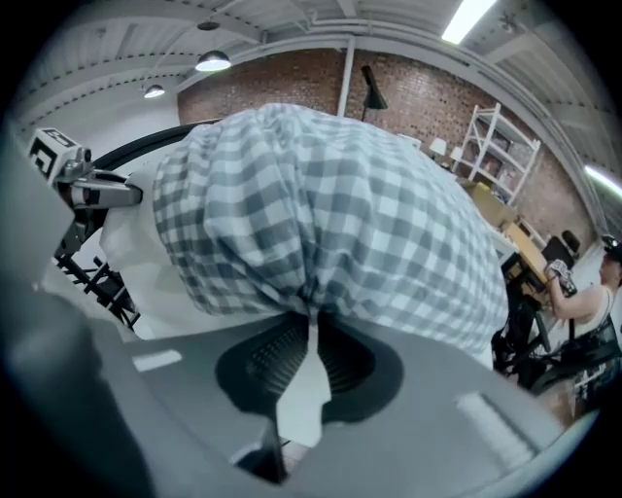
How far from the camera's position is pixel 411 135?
183.5cm

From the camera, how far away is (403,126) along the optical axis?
1807mm

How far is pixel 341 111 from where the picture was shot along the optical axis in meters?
1.932
